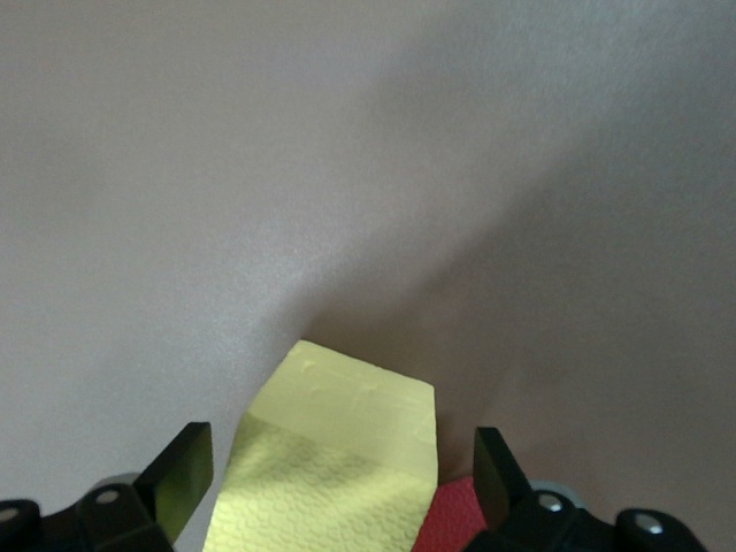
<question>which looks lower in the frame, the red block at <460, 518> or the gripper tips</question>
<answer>The red block at <460, 518></answer>
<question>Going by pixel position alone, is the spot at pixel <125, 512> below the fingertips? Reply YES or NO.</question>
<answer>YES</answer>
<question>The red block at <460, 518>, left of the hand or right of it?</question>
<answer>Right</answer>
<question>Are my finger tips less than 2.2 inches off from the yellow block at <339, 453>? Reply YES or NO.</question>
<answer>YES</answer>
